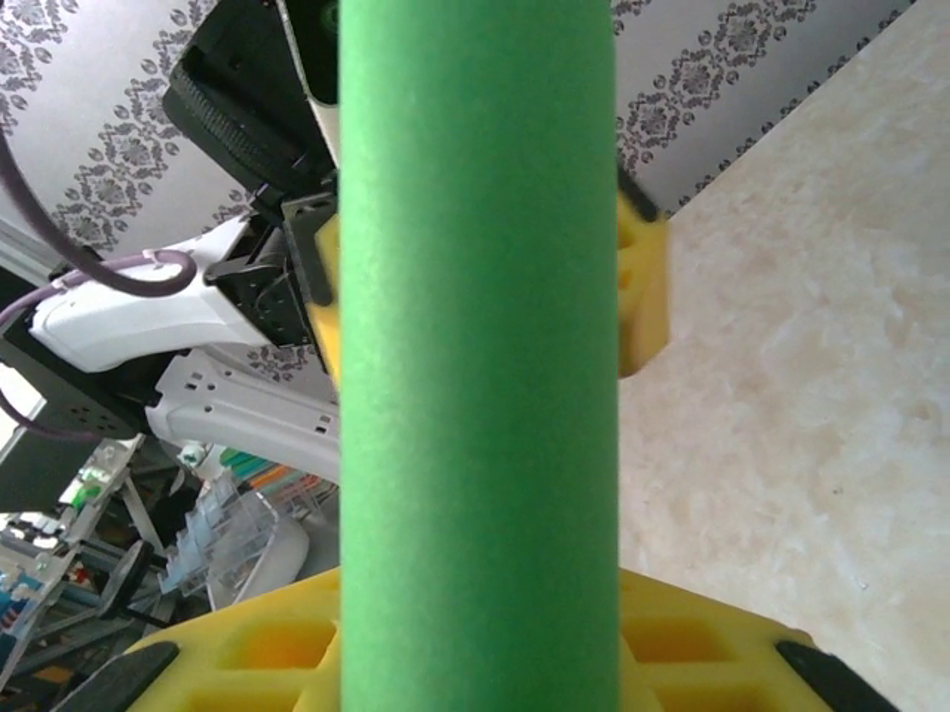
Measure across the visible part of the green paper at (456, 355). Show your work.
Physical size ~ 2.6 cm
Edge pixels: (343, 355), (615, 355)
Size in the image = 615 - 343 = 272 px
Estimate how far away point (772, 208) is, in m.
0.54
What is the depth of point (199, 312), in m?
0.32
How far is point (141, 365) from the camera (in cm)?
42.9
